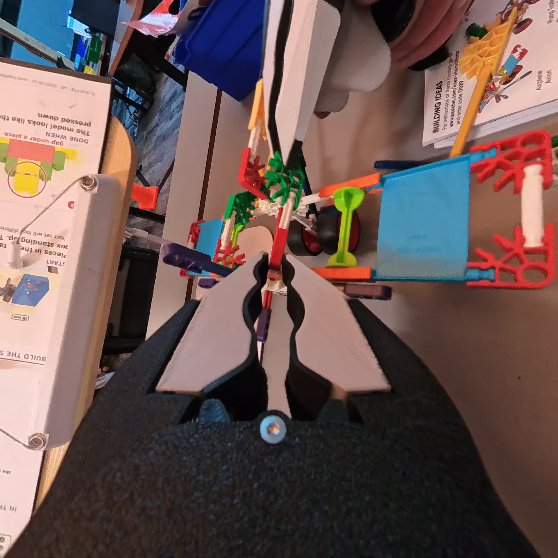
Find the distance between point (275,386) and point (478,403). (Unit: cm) Looks like 17.3 centimeters.
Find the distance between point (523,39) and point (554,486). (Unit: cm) Looks like 25.5 centimeters.
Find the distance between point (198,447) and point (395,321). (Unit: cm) Looks like 17.3 centimeters.
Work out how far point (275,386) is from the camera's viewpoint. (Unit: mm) About 255 millimeters from the camera.
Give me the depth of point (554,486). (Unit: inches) Close to 4.8 inches.
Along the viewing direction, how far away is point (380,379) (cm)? About 6.5 centimeters from the camera.
